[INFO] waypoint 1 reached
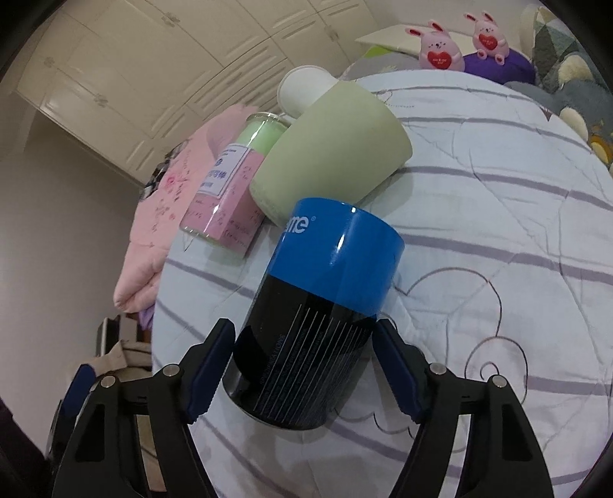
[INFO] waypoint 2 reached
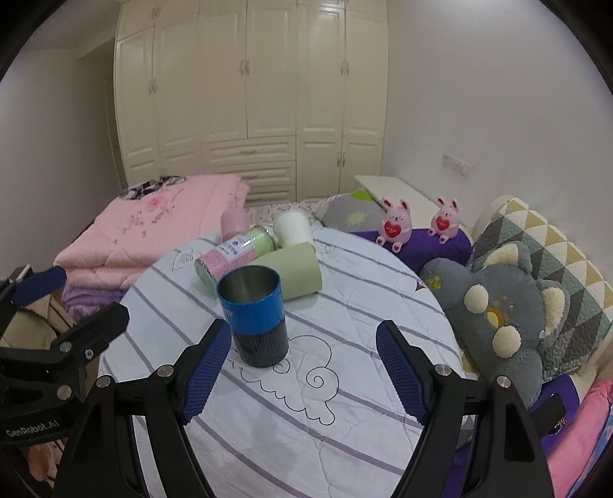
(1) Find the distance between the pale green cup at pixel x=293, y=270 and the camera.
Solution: 0.320 metres
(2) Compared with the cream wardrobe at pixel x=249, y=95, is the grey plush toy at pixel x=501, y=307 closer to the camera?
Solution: yep
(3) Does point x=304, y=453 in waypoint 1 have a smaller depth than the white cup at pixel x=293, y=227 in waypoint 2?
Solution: yep
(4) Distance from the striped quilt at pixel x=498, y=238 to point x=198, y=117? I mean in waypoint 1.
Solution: 1.910 metres
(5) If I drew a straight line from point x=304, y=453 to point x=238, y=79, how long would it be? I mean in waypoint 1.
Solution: 1.882 metres
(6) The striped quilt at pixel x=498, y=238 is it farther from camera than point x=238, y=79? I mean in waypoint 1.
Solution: nope
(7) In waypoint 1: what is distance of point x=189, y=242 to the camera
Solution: 0.284 metres
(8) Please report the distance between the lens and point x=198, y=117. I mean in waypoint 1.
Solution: 1.408 metres
